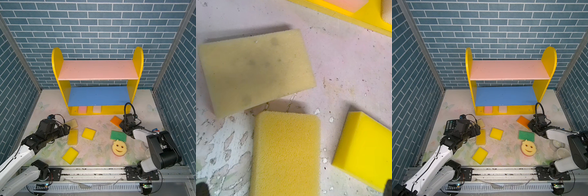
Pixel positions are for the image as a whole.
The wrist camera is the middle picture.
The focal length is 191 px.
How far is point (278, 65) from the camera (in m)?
0.21
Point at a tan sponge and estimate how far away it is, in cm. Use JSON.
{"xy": [253, 69], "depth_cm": 20.1}
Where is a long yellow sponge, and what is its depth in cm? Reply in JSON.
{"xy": [284, 167], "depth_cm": 19.2}
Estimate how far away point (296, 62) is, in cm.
22.2
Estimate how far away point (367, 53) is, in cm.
29.9
